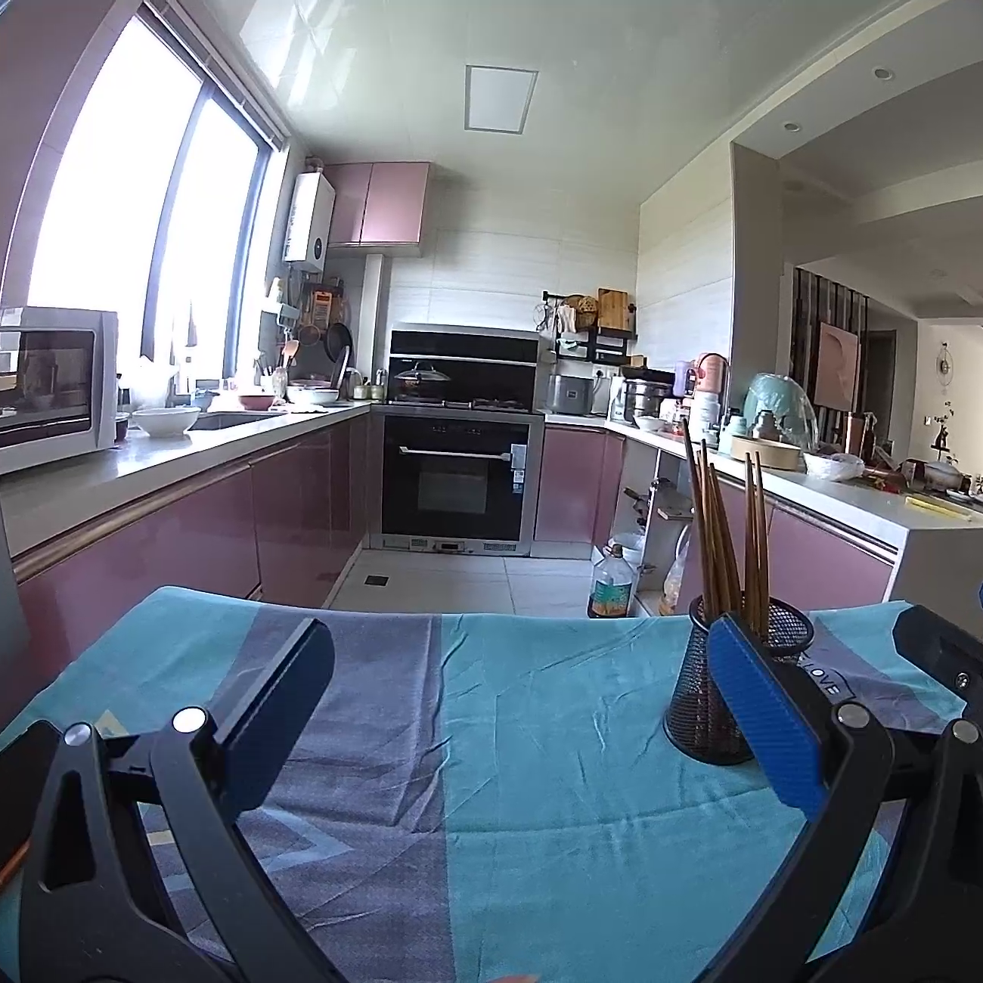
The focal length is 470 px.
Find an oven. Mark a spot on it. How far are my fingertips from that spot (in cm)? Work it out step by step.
Where the fingertips would meet: pixel (519, 608), depth ≈ 13.1 cm
Oven: pixel (458, 472), depth ≈ 247.3 cm
Ahead = object depth - fingertip depth = 247.3 - 13.1 = 234.2 cm
Right of the fingertips ≈ -32.8 cm
Down from the fingertips ≈ -11.0 cm
Total distance = √(ahead² + right² + down²) = √(234.2² + (-32.8)² + (-11.0)²) = 236.7 cm
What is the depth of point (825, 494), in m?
0.841
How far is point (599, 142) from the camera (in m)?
1.965
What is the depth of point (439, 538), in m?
2.545
